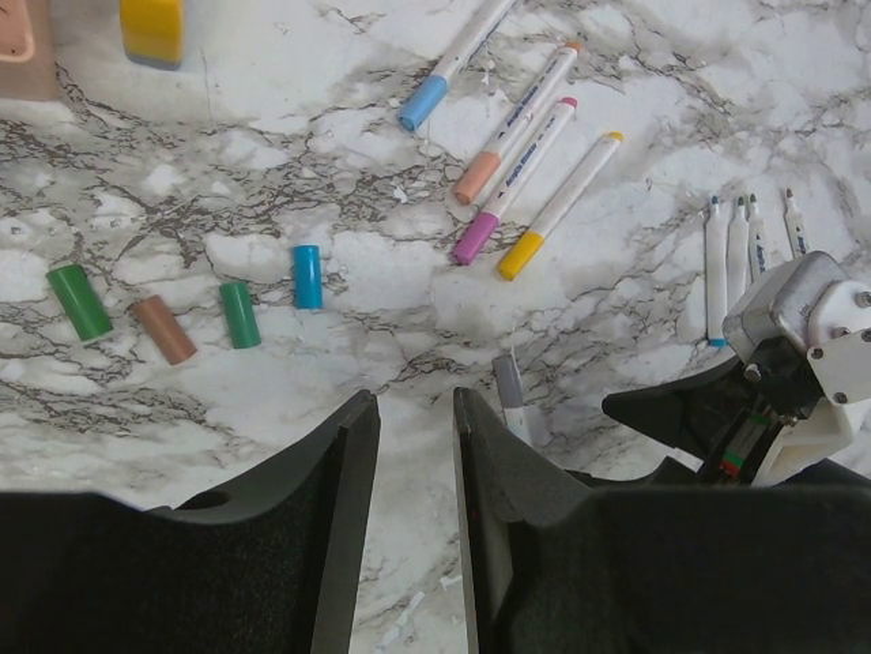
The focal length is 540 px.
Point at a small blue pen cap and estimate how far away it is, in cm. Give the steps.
Location: (430, 91)
Endpoints: (402, 127), (443, 77)
Apparent size = √((443 - 402)² + (127 - 77)²) = 65 px
Real size ≈ 3.4 cm
Depth = focal length · real size / apparent size = 540 · 3.4 / 65 = 28.2 cm
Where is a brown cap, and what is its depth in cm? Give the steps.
Location: (158, 320)
Endpoints: (143, 300), (186, 360)
Apparent size = √((186 - 143)² + (360 - 300)²) = 74 px
Real size ≈ 3.1 cm
Depth = focal length · real size / apparent size = 540 · 3.1 / 74 = 22.6 cm
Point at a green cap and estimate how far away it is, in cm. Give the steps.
Location: (83, 307)
Endpoints: (61, 268), (99, 336)
Apparent size = √((99 - 61)² + (336 - 268)²) = 78 px
Real size ≈ 3.0 cm
Depth = focal length · real size / apparent size = 540 · 3.0 / 78 = 20.8 cm
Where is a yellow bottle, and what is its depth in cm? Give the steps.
Location: (153, 23)
Endpoints: (123, 34), (183, 34)
Apparent size = 183 - 123 = 60 px
Real size ≈ 2.3 cm
Depth = focal length · real size / apparent size = 540 · 2.3 / 60 = 20.7 cm
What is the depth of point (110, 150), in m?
0.22
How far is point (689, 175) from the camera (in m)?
0.38
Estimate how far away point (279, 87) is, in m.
0.25
